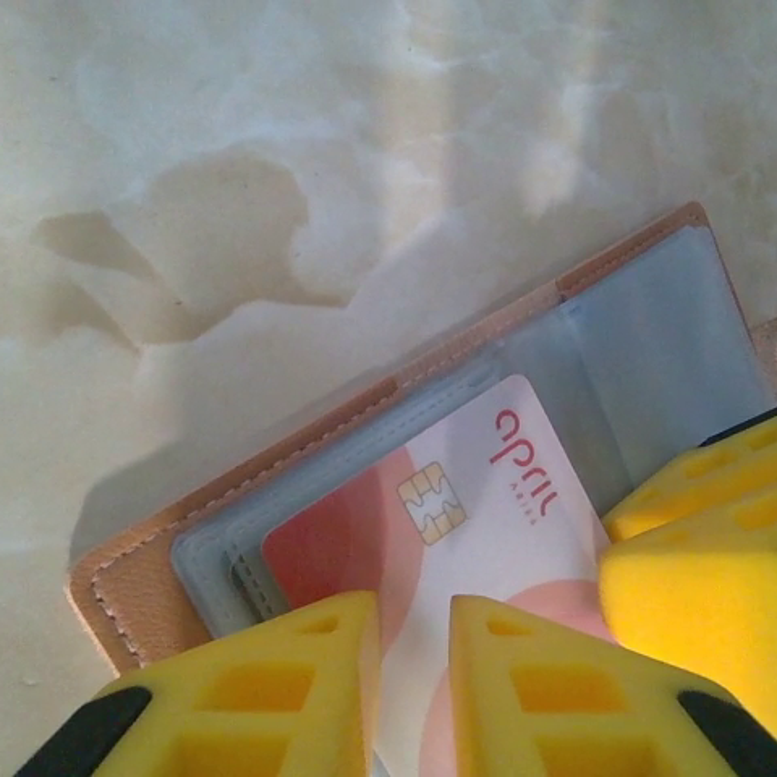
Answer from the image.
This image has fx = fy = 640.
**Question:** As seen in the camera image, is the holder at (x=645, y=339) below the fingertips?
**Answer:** No.

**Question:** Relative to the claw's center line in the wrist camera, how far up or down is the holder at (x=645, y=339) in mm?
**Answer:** Up by 20mm.

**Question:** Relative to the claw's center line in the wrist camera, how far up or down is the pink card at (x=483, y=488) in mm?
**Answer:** Up by 11mm.

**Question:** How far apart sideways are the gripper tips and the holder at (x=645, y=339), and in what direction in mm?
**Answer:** Right by 52mm.

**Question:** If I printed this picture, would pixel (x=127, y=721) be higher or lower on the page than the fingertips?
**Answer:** Lower.

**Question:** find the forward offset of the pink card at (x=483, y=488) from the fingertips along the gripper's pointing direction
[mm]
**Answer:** 20mm.

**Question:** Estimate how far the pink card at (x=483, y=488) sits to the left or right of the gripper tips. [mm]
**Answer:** Right by 12mm.

